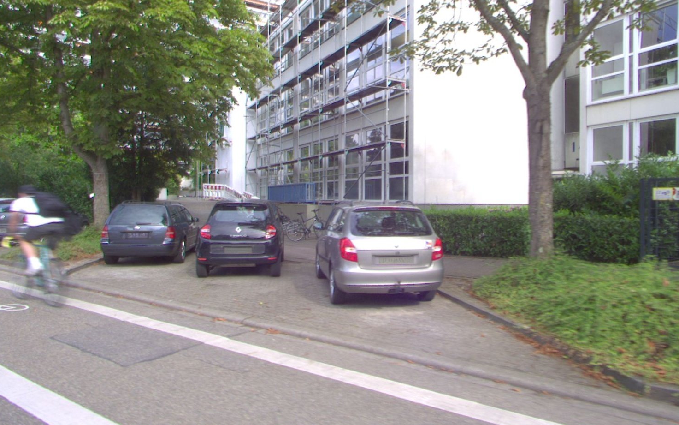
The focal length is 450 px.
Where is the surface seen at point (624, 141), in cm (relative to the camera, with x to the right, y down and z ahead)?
(1030, -243, 1544)

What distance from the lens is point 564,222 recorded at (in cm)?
1031

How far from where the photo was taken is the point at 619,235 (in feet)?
31.3

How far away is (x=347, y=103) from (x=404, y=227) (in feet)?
38.9

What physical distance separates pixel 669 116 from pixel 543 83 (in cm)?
1095

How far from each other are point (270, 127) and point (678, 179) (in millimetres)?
20687

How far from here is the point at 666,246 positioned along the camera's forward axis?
10238 millimetres

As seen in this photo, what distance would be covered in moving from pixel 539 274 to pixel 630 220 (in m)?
4.95

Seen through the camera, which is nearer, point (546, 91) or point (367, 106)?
point (546, 91)

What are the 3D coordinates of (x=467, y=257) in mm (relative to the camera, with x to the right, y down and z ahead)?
(3347, 1137, 11617)

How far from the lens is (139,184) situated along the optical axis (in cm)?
2137

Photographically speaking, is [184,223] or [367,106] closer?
[184,223]

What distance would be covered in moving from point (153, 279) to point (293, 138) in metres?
17.5

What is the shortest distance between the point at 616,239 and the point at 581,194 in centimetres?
147

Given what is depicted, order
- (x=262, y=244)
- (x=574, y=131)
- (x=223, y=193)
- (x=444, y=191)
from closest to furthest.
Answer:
1. (x=262, y=244)
2. (x=444, y=191)
3. (x=574, y=131)
4. (x=223, y=193)

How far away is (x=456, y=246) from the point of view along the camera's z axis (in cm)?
1208

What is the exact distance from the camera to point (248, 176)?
31.4 m

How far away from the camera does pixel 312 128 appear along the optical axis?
22847 millimetres

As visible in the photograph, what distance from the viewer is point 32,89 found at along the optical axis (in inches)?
651

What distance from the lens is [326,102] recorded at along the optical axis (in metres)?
21.9

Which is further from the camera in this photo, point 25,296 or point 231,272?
point 231,272

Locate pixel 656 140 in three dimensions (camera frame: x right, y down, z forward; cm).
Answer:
(1403, -306, 1881)

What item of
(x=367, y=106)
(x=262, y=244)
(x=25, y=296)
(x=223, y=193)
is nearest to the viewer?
(x=25, y=296)
